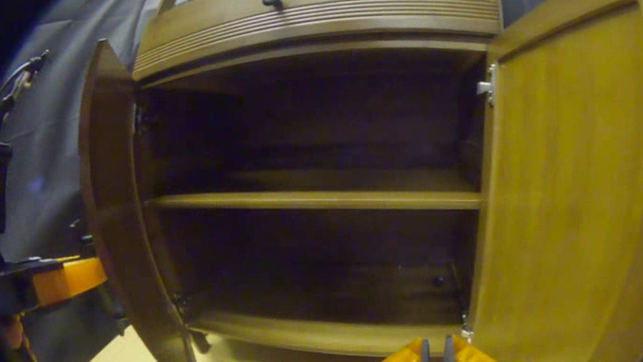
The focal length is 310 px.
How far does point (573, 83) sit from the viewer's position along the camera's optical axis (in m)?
0.133

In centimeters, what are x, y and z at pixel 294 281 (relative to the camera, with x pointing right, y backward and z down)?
(-7.6, -68.5, 26.1)

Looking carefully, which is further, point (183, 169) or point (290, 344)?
point (183, 169)

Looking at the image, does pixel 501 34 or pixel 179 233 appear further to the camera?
pixel 179 233

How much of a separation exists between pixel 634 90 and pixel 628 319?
12.7 centimetres

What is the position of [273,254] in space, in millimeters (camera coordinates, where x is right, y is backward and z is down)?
(-142, -815, 220)

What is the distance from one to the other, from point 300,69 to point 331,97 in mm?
180

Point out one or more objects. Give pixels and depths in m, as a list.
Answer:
- shoe cabinet (315, 199): 0.408 m

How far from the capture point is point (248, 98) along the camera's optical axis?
728mm

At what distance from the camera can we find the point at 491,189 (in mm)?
300

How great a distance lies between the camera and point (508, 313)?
0.229 meters

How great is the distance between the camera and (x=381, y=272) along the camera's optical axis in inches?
27.32

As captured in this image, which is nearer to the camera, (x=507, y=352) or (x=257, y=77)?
(x=507, y=352)

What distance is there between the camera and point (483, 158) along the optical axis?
0.335m

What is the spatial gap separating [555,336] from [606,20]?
0.769 feet

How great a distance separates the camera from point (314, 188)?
1.586ft

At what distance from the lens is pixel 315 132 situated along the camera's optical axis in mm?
698

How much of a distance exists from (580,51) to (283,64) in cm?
39.1
